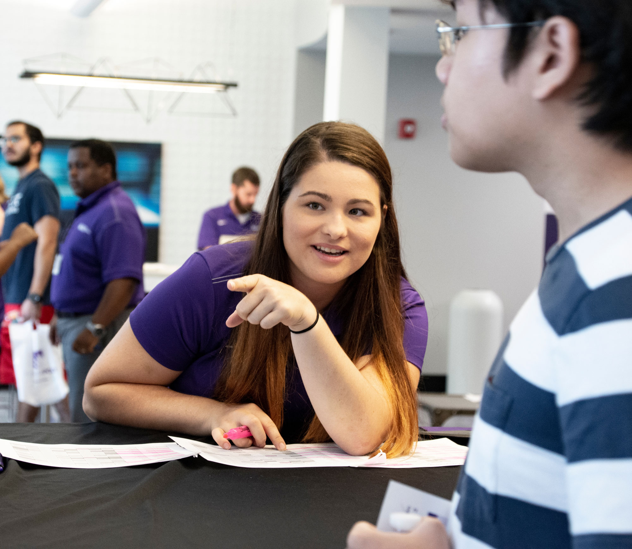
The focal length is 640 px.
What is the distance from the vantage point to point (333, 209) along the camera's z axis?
136 centimetres

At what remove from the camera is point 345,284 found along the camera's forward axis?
1517mm

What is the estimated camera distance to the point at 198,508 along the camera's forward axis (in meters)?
0.86

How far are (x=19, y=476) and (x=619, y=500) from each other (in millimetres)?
848

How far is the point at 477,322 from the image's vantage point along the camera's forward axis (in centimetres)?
548

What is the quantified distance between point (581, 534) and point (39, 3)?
7175 millimetres

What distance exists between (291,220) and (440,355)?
4.98 meters

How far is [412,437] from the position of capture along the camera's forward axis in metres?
1.26

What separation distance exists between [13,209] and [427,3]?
10.0 feet

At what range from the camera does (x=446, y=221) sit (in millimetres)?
6020

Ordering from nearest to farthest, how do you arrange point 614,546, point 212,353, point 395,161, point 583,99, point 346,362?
point 614,546
point 583,99
point 346,362
point 212,353
point 395,161

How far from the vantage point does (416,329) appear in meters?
1.47

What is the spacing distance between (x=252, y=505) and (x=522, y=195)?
5.65m

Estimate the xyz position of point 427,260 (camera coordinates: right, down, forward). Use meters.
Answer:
(1.05, -0.14, 6.05)

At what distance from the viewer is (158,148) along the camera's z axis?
662 cm

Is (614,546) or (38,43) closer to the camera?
(614,546)

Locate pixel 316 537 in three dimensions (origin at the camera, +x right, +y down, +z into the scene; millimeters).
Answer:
(0, 319, 778)

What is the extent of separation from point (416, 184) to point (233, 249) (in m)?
4.67

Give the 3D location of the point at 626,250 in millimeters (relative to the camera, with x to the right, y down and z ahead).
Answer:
(224, -17, 462)

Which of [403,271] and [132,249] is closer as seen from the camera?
[403,271]

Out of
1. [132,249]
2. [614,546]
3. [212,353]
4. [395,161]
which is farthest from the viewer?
[395,161]

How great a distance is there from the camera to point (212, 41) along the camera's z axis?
680 centimetres

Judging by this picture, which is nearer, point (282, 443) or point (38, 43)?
point (282, 443)
